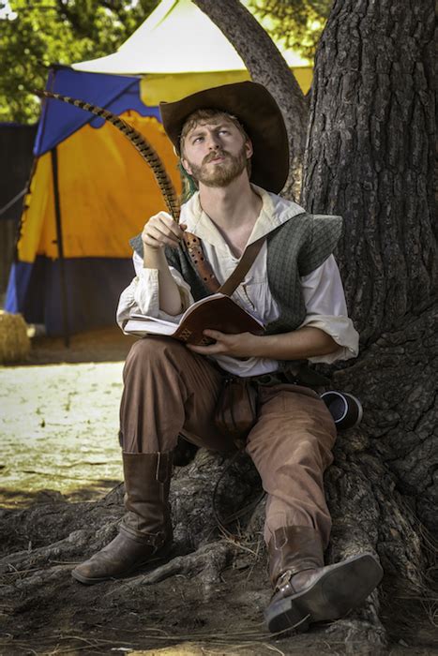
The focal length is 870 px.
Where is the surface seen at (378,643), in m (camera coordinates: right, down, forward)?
(0.38, 0.76, 2.09)

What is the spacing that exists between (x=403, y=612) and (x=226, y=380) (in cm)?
86

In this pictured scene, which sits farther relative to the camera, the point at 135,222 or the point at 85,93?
the point at 135,222

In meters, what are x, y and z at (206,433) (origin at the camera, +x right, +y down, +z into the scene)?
(-0.04, 0.33, 2.68)

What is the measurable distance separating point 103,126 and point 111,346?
97.5 inches

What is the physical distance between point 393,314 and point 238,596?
1.20 metres

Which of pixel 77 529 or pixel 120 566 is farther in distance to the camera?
pixel 77 529

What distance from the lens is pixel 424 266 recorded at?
10.3 feet

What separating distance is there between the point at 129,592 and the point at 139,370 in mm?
626

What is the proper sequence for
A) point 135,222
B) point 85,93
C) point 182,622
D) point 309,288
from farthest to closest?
point 135,222, point 85,93, point 309,288, point 182,622

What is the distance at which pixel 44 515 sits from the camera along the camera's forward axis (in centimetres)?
318

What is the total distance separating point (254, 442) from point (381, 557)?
1.64 feet

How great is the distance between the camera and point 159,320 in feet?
8.45

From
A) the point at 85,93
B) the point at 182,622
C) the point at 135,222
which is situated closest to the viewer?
the point at 182,622

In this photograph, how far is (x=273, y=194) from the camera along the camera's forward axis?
2885 millimetres

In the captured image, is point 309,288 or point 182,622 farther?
point 309,288

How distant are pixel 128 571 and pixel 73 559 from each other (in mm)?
291

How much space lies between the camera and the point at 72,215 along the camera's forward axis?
10.0 meters

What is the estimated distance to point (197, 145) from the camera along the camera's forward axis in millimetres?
2781

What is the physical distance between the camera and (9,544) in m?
3.10

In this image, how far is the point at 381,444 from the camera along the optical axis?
290 cm

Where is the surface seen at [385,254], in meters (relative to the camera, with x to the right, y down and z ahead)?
(0.60, -0.26, 3.10)

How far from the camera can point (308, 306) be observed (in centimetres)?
270
